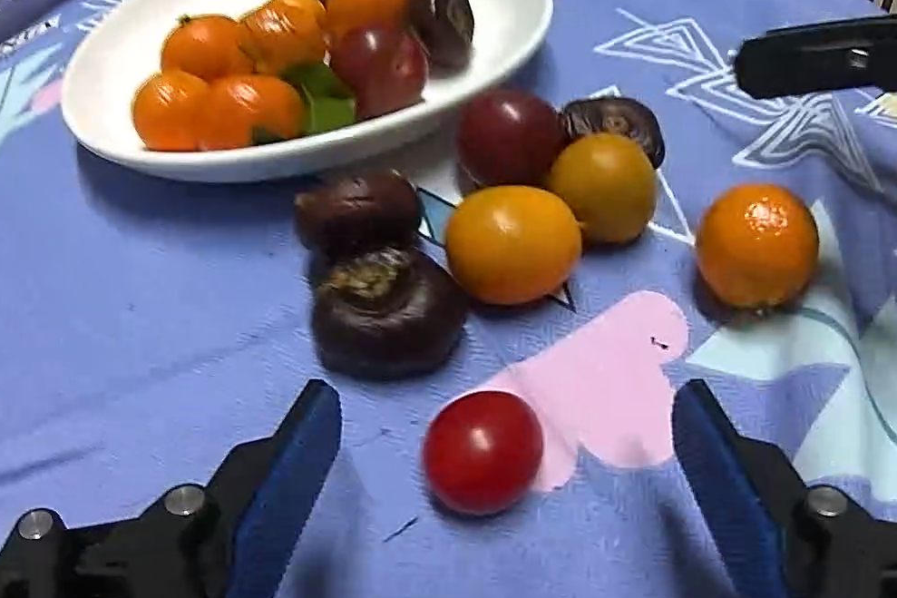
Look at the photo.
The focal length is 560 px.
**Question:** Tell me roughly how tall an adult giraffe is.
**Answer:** An adult giraffe is usually about 4.3 to 5.5 metres tall.

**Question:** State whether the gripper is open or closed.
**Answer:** The gripper is open.

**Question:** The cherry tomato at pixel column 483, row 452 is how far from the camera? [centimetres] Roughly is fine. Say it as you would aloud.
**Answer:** Twelve centimetres.

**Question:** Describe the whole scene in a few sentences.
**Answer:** Small round produce in red, orange, yellow and dark brown sits on a blue patterned tablecloth, with more of it in a white oval dish at the back. Two dark gripper fingers with blue inner pads reach in from the bottom of the view. Part of another black object shows at the upper right.

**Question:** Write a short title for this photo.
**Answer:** Colourful small produce on a patterned blue tablecloth.

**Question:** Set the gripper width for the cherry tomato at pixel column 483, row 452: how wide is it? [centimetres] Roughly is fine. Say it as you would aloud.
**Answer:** Three centimetres.

